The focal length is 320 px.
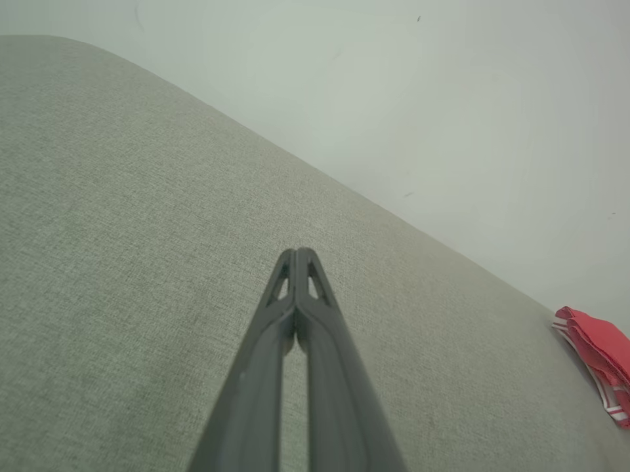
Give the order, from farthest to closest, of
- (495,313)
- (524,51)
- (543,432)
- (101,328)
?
(524,51) > (495,313) > (543,432) > (101,328)

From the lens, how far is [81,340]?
0.459 feet

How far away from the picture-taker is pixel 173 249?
201 millimetres

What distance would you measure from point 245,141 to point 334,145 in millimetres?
262

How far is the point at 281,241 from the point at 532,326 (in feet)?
1.304

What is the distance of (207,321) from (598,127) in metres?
0.749

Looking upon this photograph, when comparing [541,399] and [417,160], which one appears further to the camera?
[417,160]

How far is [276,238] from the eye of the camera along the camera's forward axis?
0.870ft

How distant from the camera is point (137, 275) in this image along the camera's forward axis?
0.176 metres

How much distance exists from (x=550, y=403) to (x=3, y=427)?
1.401ft

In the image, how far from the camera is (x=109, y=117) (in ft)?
0.879

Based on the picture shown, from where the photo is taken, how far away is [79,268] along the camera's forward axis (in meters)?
0.160

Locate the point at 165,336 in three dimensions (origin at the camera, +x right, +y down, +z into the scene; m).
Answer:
(-0.081, 0.054, 0.163)

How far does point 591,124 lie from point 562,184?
116mm

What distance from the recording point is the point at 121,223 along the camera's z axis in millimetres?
194

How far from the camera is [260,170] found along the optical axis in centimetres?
34.2

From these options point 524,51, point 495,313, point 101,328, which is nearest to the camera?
point 101,328

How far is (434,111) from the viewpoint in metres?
0.580

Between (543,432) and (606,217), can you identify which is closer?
(543,432)

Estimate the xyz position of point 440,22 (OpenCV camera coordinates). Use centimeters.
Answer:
(19.6, -33.6, 51.4)

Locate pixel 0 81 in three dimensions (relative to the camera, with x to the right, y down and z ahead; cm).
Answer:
(-25.7, -12.8, 23.4)

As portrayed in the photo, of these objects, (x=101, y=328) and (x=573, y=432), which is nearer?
(x=101, y=328)

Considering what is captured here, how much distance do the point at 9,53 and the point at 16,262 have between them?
0.270 meters
